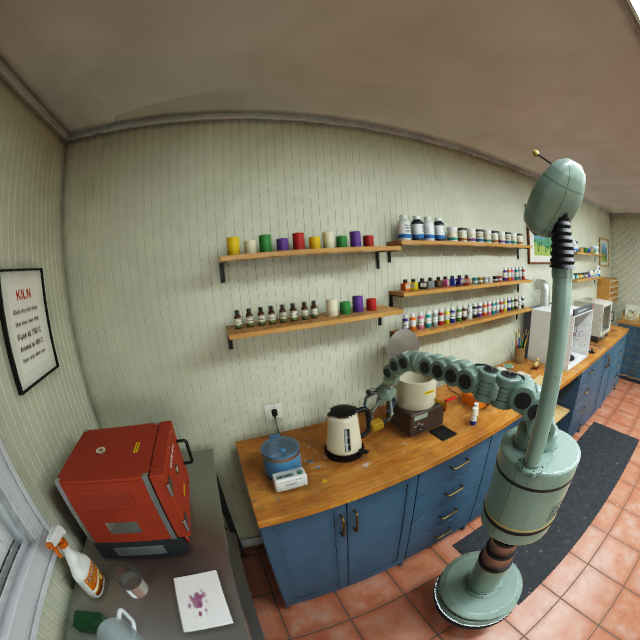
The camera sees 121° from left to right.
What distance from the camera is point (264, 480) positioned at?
1.105 meters

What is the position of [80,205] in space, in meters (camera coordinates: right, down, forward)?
(-1.046, -0.500, 0.965)

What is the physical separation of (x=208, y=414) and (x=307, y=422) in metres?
0.516

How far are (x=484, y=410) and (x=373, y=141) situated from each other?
159.1 centimetres

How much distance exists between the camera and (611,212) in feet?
9.421

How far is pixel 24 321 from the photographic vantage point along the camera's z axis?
0.642 m

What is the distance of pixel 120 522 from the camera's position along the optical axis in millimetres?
609

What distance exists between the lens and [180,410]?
1280 mm

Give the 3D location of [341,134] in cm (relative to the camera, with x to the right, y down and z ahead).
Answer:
(11.0, -94.6, 134.4)

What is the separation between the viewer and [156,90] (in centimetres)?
79.6

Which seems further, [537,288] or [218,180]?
[537,288]

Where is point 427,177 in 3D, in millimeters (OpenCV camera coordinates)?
(632, -838, 1570)

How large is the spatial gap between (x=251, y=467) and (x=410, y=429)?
74.5 cm

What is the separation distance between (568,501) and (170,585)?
2471 millimetres

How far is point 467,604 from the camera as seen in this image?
0.799 metres

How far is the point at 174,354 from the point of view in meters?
1.236

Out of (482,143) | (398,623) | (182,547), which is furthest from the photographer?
(482,143)

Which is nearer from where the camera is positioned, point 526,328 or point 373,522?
point 373,522

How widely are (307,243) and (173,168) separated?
712mm

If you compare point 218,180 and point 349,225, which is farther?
point 349,225

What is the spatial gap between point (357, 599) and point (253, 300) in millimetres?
1678

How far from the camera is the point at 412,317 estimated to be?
1.565 metres

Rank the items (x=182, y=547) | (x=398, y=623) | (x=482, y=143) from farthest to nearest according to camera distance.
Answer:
1. (x=482, y=143)
2. (x=398, y=623)
3. (x=182, y=547)
